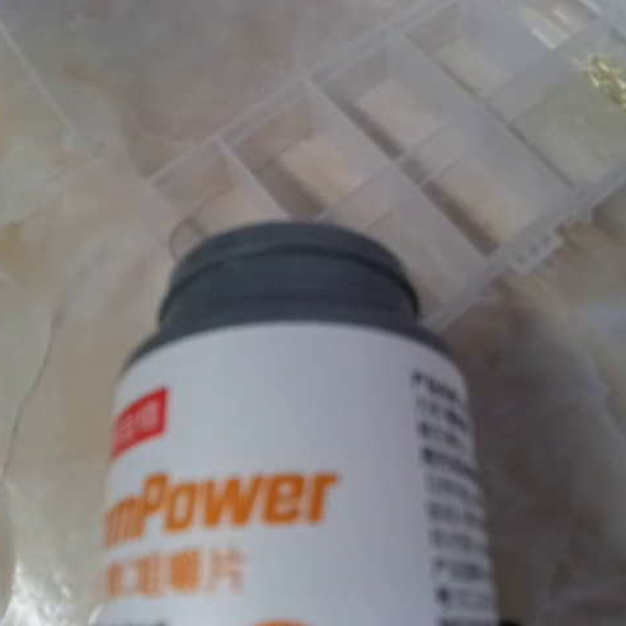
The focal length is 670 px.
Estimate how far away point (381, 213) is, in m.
0.157
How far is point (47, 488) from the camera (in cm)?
14.5
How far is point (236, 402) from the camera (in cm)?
7.2
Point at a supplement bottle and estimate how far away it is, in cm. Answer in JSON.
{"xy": [294, 475], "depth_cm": 6.7}
